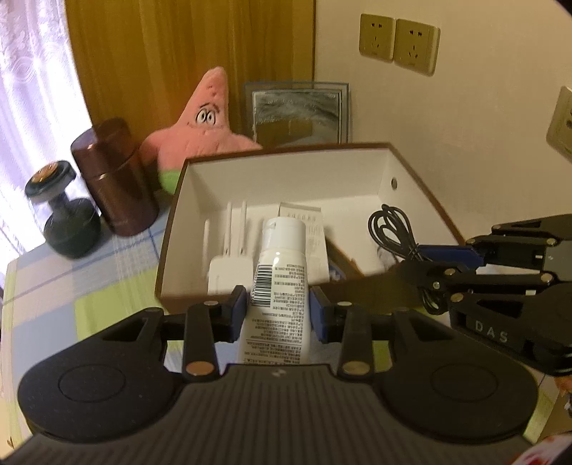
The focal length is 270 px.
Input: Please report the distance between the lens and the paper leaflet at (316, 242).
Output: Approximately 32.4 cm
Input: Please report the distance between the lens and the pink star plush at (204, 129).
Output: Approximately 41.5 cm
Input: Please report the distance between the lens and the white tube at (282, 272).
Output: Approximately 14.9 cm
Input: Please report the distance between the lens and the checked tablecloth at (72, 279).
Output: Approximately 36.2 cm
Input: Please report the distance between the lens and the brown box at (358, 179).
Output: Approximately 45.8 cm
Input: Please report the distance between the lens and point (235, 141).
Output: Approximately 45.4 cm
